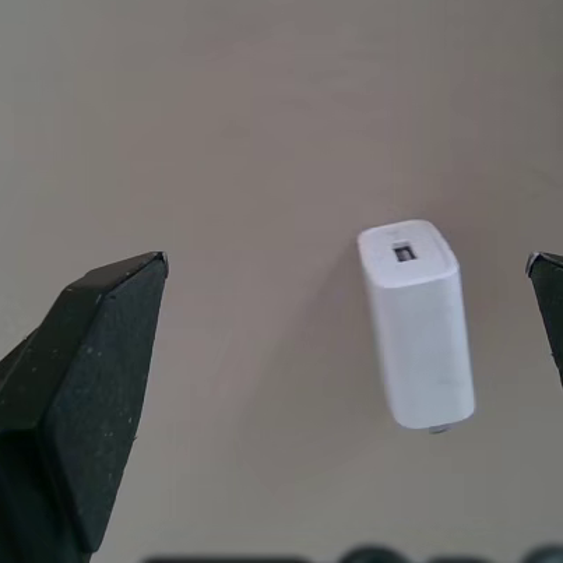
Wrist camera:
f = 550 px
1. Would the charger be narrow enough for fingers opened to 2 inches? Return a boolean.
true
2. right or left: to end up in the horizontal centre of the frame, which way does the charger move?
left
